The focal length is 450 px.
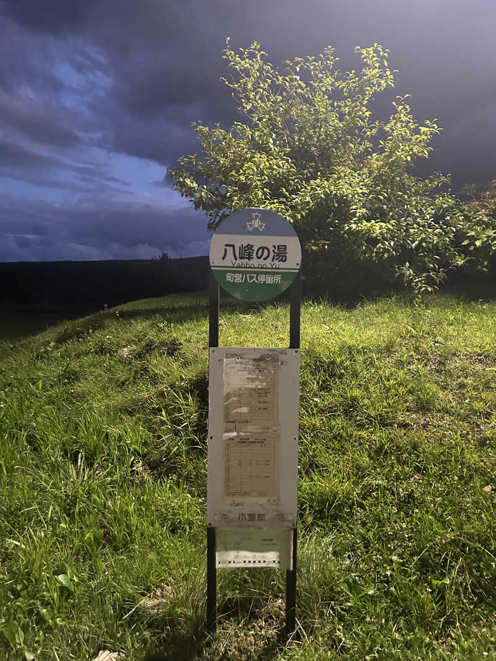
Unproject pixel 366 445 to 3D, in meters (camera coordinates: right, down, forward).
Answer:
(1.02, 1.00, 3.86)

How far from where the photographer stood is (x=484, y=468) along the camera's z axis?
11.6 feet

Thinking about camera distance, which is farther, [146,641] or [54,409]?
[54,409]

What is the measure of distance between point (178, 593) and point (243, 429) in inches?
43.9

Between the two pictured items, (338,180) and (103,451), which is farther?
(338,180)

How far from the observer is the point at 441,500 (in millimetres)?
3291

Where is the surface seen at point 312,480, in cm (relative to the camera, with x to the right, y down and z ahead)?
(53, 123, 367)

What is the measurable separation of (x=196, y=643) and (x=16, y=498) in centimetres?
186

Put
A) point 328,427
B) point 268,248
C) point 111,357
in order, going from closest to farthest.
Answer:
point 268,248 → point 328,427 → point 111,357

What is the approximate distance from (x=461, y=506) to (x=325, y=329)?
3204mm

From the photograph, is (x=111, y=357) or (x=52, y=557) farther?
(x=111, y=357)

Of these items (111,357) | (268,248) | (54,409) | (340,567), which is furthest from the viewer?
(111,357)

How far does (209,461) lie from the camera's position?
242cm

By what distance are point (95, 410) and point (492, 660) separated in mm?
3913

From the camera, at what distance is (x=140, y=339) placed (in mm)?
7066

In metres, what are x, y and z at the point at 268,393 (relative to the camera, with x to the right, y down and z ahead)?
(0.11, 0.34, 2.41)

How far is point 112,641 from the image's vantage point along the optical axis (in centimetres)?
245

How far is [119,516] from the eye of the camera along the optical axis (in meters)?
3.23

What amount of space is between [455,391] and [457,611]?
235 centimetres

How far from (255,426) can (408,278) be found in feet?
22.8

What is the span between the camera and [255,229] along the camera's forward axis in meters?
2.31

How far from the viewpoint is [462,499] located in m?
3.28

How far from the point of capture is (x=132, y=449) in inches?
163
